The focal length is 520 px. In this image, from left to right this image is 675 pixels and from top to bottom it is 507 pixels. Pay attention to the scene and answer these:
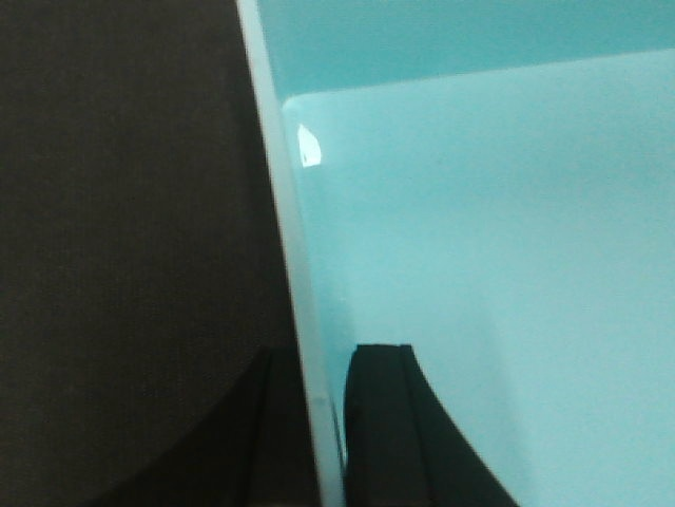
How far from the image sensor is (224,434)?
0.078 metres

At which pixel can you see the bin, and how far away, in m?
(475, 264), 0.195 m

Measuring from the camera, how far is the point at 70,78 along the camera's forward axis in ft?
0.826

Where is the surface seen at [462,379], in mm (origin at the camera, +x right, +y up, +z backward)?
(48, -52, -185)

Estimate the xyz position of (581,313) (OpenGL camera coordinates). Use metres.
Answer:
(0.095, -0.030, -0.195)

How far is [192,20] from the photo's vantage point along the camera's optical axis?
9.83 inches

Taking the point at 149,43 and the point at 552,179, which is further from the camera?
the point at 149,43

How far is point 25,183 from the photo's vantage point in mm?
236

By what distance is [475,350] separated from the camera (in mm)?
187

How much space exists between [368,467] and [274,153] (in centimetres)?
8.7

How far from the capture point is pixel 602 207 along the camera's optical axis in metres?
0.205

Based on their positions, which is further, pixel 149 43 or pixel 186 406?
pixel 149 43

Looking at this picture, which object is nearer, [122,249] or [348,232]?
[348,232]

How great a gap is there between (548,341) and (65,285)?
0.635 feet

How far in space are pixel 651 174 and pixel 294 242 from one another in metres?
0.165

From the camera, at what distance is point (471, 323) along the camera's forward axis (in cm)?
18.9

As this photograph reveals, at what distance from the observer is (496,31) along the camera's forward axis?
18.7 cm

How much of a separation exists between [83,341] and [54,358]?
1.8cm
